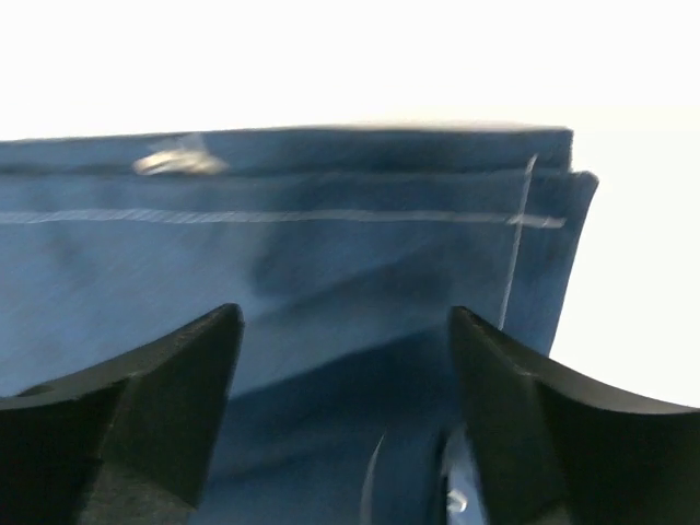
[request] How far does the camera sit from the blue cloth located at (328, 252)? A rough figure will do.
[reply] 14 cm
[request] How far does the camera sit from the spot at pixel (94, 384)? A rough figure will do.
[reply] 8 cm
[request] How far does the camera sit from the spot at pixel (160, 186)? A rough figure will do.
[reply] 14 cm
